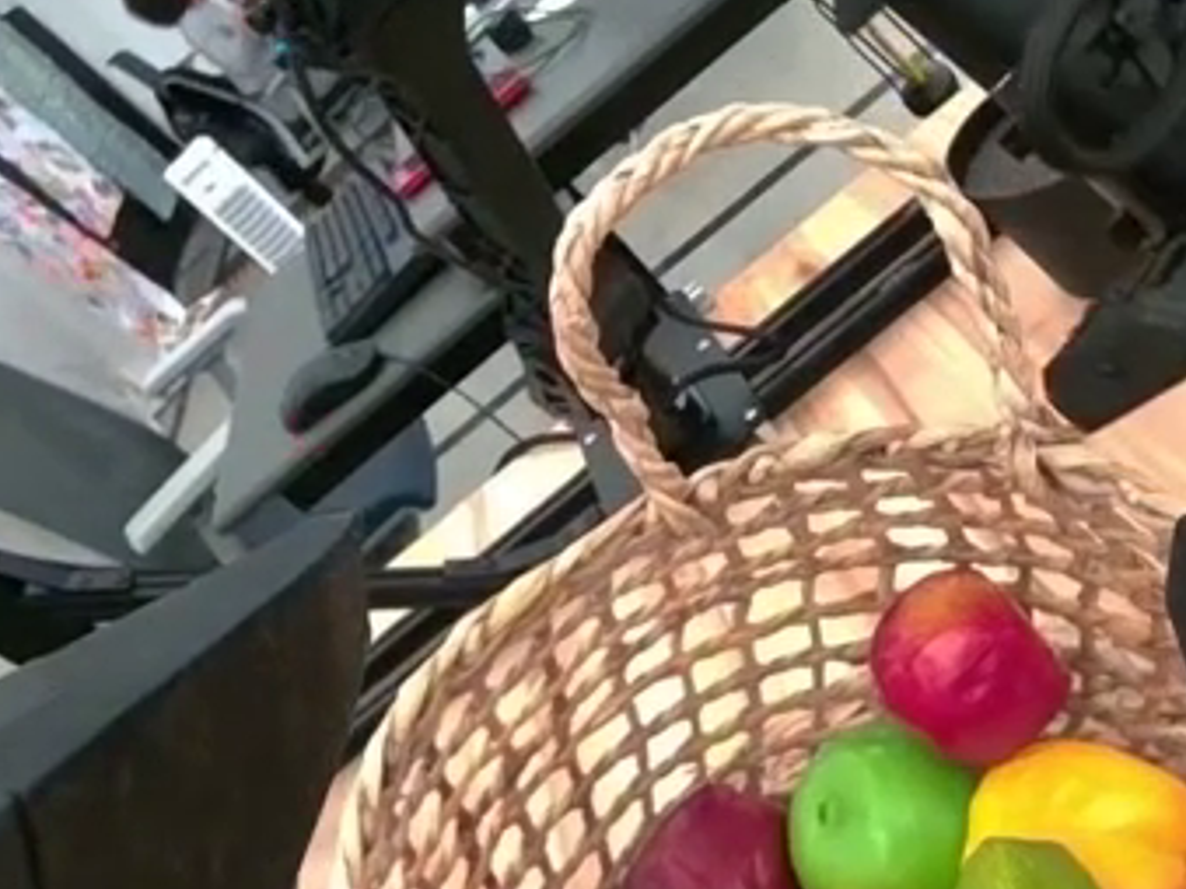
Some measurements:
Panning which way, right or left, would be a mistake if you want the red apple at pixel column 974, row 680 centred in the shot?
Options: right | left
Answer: left
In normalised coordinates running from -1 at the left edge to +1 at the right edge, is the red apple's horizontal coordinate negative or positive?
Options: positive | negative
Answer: positive
